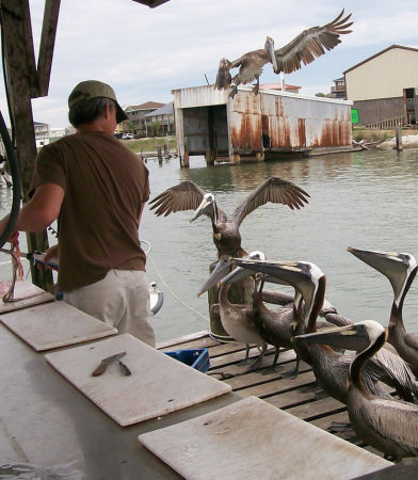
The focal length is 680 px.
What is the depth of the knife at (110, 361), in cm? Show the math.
Opposite edges: (91, 375), (125, 352)
Real span parallel to the image plane ≈ 12.7 cm
Apparent span = √((125 - 91)² + (375 - 352)²) = 41 px
Depth = focal length · real span / apparent span = 680 · 12.7 / 41 = 210.6 cm
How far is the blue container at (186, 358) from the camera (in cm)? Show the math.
Opposite edges: (164, 353), (208, 350)
Real span parallel to the image plane ≈ 27.8 cm
Apparent span = √((208 - 164)² + (353 - 350)²) = 44 px
Depth = focal length · real span / apparent span = 680 · 27.8 / 44 = 429.6 cm
